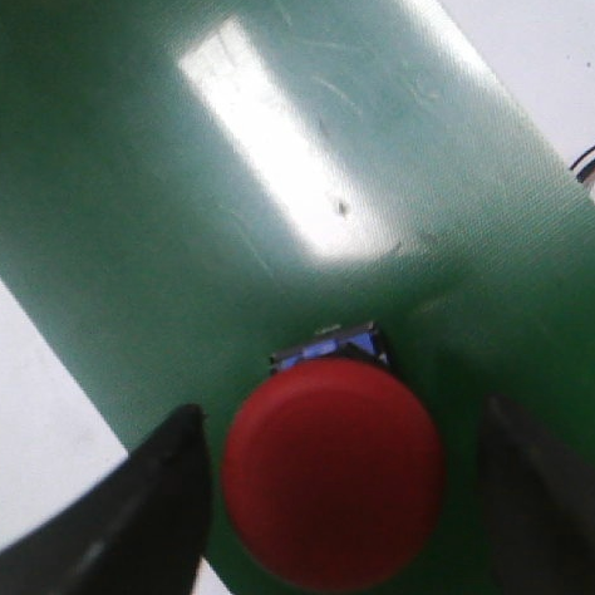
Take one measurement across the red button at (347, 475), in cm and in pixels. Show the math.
Actual span ≈ 3.9 cm
Edge pixels: (222, 475), (443, 475)
Span in the image = 443 − 222 = 221 px
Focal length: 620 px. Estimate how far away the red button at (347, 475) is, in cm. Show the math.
Distance = focal length × actual span ÷ span in the image = 620 × 3.9 ÷ 221 = 10.9 cm
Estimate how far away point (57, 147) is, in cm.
18.3
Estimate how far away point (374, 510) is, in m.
0.105
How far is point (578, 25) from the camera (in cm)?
24.7
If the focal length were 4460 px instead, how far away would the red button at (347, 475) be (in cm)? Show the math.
Distance = focal length × actual span ÷ span in the image = 4460 × 3.9 ÷ 221 = 78.7 cm
